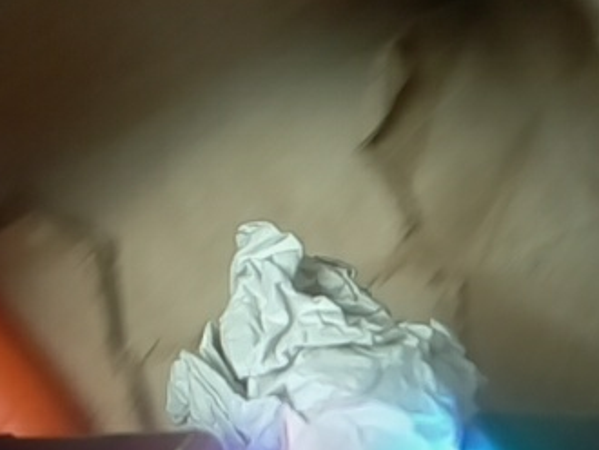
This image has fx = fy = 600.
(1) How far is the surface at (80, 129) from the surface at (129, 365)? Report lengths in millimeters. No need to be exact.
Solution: 79
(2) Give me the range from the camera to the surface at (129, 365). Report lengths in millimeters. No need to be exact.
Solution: 195
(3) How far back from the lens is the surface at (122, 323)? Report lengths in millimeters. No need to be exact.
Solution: 198
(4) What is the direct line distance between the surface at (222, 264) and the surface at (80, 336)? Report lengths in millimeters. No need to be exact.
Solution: 54
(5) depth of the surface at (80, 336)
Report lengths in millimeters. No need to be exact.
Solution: 199
